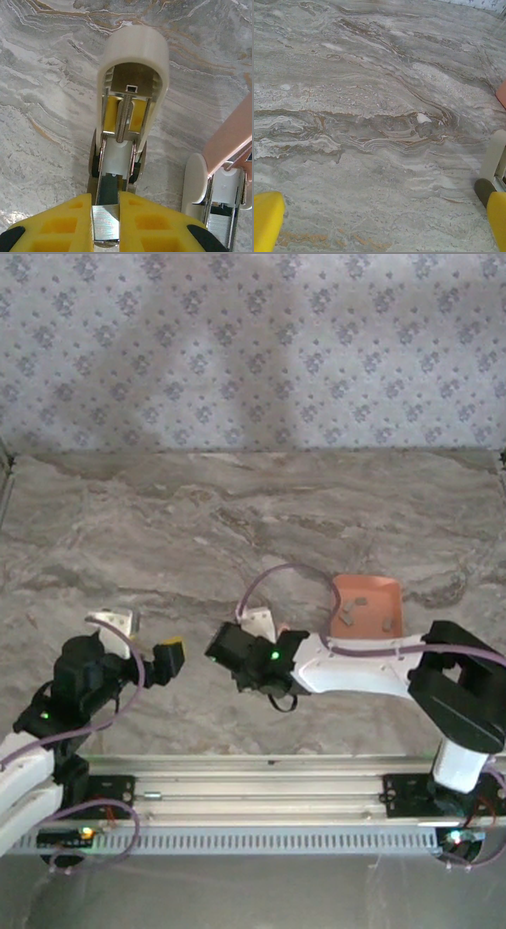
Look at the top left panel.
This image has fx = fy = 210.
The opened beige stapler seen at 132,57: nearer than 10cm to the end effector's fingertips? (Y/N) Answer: Y
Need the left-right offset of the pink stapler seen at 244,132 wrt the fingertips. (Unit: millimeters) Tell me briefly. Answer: Measured left/right from the fingertips, the pink stapler seen at 244,132 sits 49mm right.
